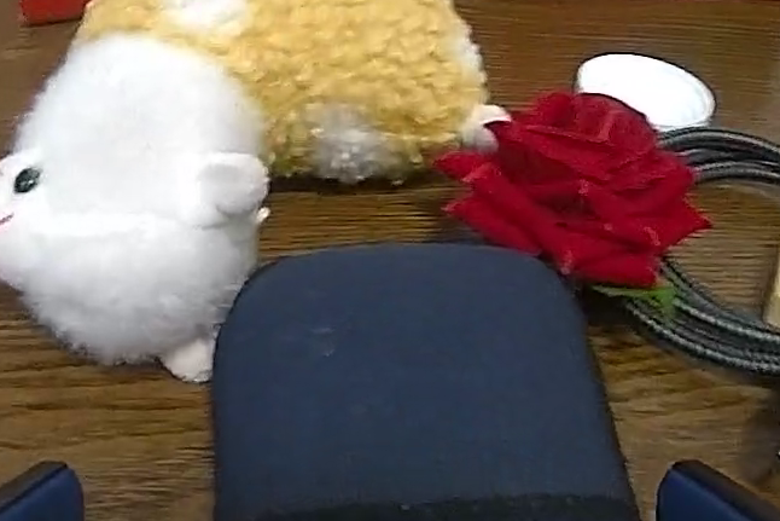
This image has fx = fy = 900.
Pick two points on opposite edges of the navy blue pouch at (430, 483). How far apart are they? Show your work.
Actual size: about 6.8 cm
Endpoints: (215, 483), (628, 483)
Apparent size = 628 - 215 = 413 px
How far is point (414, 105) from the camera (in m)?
0.211
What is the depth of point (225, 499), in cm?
14.3
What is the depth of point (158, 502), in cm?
16.3
